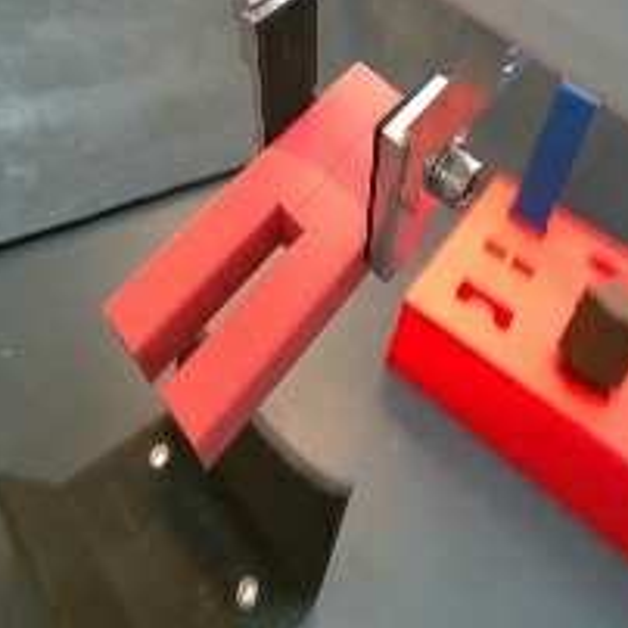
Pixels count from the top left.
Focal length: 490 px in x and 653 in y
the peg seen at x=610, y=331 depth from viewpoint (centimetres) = 30
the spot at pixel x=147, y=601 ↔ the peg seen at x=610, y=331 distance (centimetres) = 28
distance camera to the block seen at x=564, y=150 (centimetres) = 41
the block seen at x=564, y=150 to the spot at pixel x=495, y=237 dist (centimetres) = 8
